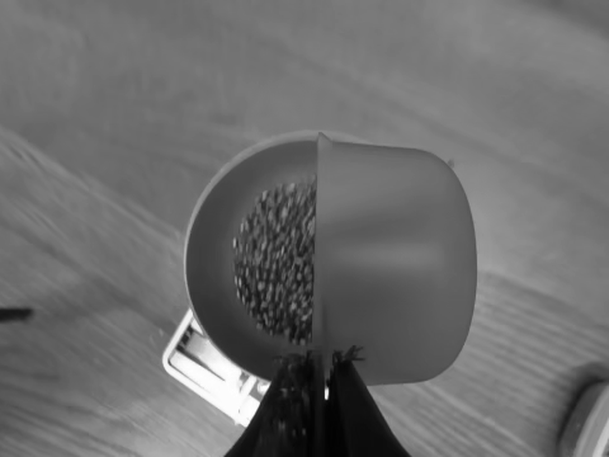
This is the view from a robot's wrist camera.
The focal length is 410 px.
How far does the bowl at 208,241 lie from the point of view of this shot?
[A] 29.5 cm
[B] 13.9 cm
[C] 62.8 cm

[A] 29.5 cm

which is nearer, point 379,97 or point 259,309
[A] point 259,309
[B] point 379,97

[A] point 259,309

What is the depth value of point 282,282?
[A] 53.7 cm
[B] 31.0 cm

[B] 31.0 cm

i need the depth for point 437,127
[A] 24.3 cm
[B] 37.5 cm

[B] 37.5 cm

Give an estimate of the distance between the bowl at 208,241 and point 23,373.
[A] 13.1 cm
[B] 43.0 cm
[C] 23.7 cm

[C] 23.7 cm

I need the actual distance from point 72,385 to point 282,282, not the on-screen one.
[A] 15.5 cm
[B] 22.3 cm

[B] 22.3 cm

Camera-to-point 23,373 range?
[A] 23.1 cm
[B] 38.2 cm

[B] 38.2 cm

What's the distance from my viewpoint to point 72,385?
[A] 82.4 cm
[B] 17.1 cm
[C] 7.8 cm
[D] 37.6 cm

[D] 37.6 cm

